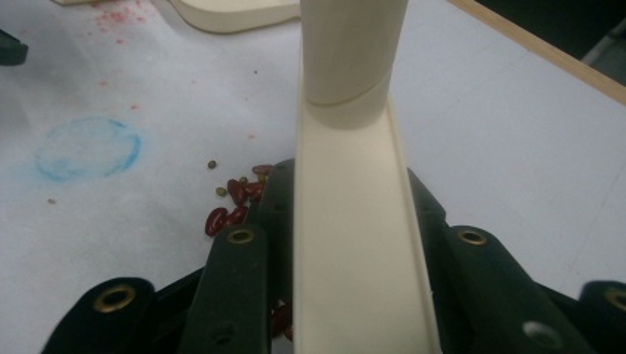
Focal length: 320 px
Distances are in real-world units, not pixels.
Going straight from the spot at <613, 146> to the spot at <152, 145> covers 34cm.
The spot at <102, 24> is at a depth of 23cm.
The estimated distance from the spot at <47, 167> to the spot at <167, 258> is 8cm.
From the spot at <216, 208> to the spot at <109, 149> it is 7cm.
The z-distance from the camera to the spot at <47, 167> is 16cm.
